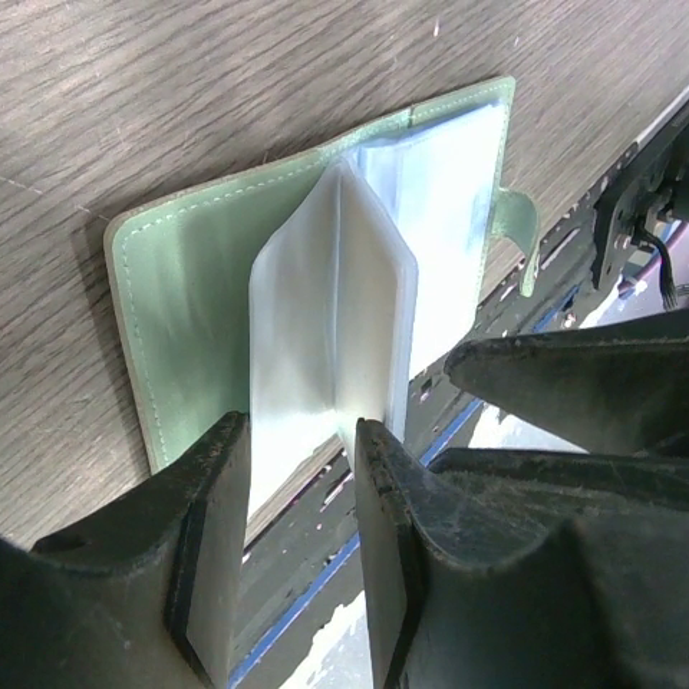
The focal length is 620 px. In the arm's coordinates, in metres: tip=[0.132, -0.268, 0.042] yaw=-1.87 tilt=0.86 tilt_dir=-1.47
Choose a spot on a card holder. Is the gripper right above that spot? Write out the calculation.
Card holder: at (185, 243)
Going straight down, the gripper lands at: (221, 376)
Gap right in the image: about -0.008 m
Gap up in the image: about 0.040 m
Image right, in the arm's axes = (cos(yaw), sin(yaw)) = (cos(-1.87), sin(-1.87)) = (-0.295, -0.956)
Image up, in the arm's axes = (-sin(yaw), cos(yaw)) = (0.956, -0.295)
Move = gap right * image right + gap up * image up = -0.008 * (-0.295, -0.956) + 0.040 * (0.956, -0.295) = (0.041, -0.004) m
New position = tip + move = (0.132, -0.268) + (0.041, -0.004) = (0.173, -0.272) m
Distance to move = sqrt(0.041^2 + (-0.004)^2) = 0.041 m
Lined up (within 0.02 m)? 0.041 >= 0.02, so no
